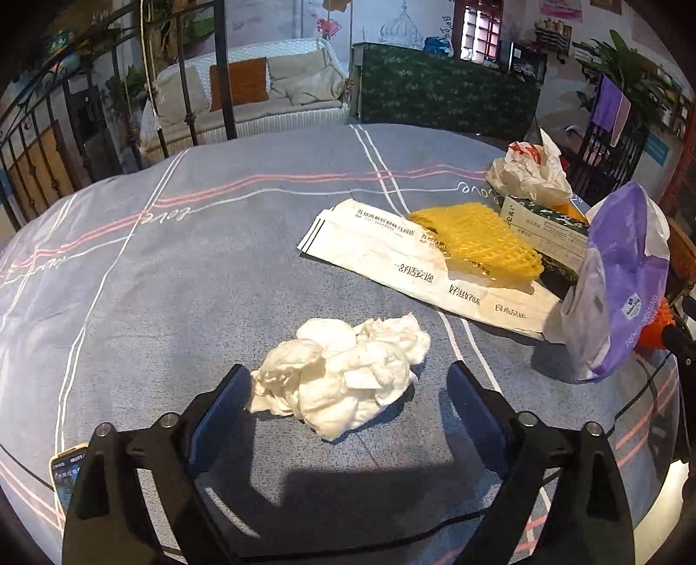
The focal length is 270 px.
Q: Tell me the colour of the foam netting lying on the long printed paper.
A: The netting is yellow.
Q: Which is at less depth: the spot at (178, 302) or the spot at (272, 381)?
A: The spot at (272, 381).
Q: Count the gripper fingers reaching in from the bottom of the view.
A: There are two gripper fingers.
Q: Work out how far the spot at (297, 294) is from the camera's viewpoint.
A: Approx. 0.171 m.
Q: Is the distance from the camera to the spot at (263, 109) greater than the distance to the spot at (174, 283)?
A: Yes.
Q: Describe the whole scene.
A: A cloth-covered surface holds a crumpled white wad in front of the gripper, with a long printed paper, some netting, a box and bags towards the right. A device with a screen lies at the lower left. Behind the surface are a white woven sofa with cushions, a dark metal railing and some plants.
